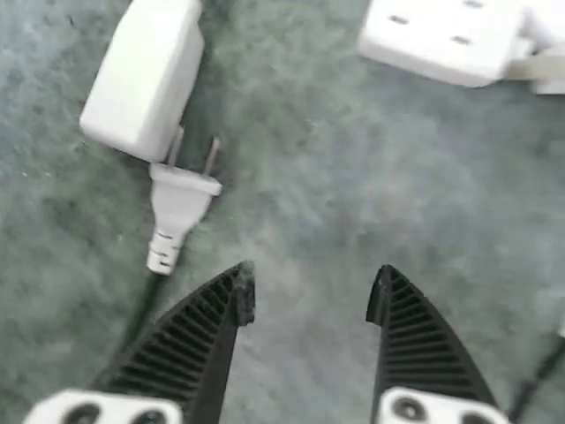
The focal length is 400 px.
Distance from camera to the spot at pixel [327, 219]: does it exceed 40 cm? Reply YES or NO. NO
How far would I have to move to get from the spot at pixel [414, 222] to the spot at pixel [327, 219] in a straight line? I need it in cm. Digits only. 3.3
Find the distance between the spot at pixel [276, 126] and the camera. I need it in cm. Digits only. 15.2
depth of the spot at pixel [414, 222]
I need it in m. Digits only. 0.154
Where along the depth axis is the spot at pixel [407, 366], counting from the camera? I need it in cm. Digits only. 8.7
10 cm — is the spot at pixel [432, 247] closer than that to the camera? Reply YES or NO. NO
